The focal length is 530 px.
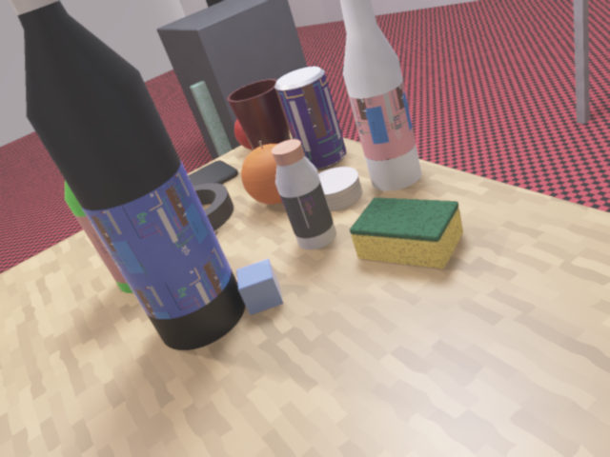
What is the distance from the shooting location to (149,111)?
1.303 ft

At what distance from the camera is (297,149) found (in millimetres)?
509

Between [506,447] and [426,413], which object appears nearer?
[506,447]

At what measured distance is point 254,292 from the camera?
0.483 m

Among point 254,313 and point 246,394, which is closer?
point 246,394

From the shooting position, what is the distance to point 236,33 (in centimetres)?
200.0

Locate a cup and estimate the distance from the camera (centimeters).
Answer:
(260, 113), 70.7 centimeters

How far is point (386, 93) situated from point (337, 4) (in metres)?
4.343

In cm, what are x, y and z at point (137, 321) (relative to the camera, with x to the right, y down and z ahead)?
(-17.2, 9.5, 54.2)

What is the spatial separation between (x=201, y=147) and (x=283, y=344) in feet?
8.551

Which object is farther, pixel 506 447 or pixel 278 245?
pixel 278 245

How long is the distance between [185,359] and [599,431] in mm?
323

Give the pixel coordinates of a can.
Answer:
(312,115)

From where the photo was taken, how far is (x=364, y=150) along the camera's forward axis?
60.3 centimetres

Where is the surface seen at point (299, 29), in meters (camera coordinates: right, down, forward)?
(-0.047, -1.795, 4.768)

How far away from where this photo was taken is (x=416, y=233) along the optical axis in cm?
46.3

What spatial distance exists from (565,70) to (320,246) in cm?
225.3

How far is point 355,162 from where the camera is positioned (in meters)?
0.698

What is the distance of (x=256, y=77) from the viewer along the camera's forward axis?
6.886 feet
